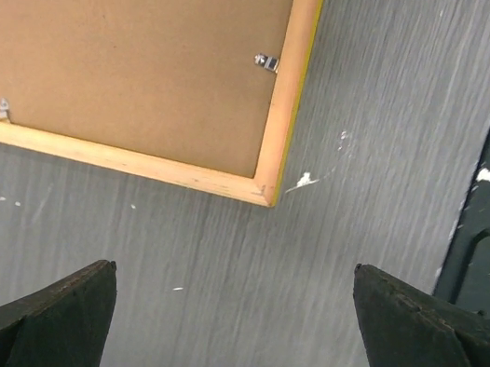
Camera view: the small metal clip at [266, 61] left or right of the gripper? Right.
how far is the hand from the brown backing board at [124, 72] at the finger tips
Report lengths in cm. About 19.7 centimetres.
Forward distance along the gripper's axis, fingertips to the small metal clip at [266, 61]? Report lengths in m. About 0.161 metres.
